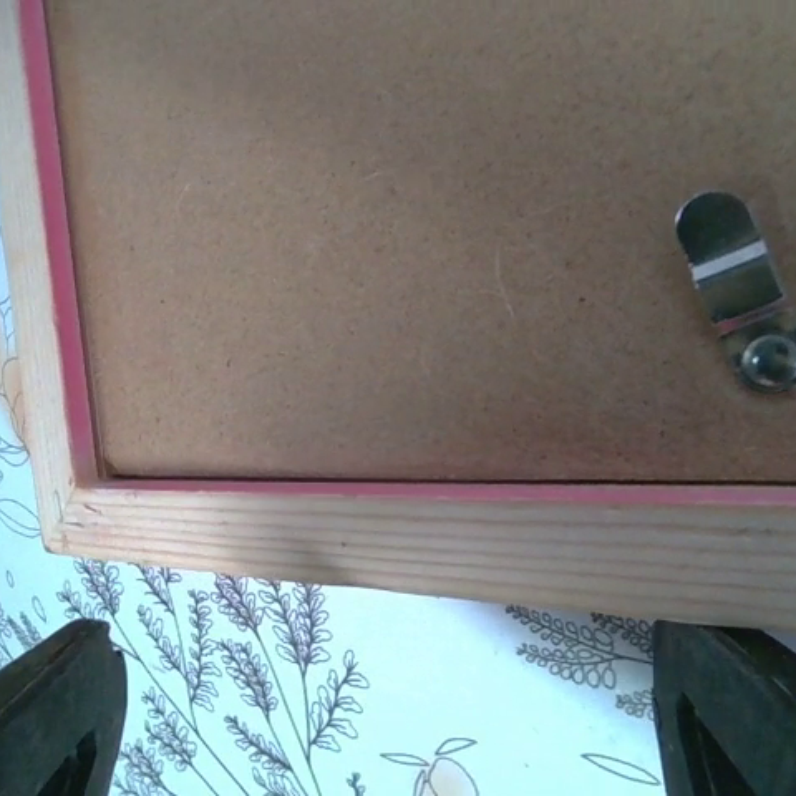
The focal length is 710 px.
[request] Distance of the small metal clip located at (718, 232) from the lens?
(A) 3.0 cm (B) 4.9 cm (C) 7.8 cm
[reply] C
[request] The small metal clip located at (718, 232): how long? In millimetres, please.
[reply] 23 mm
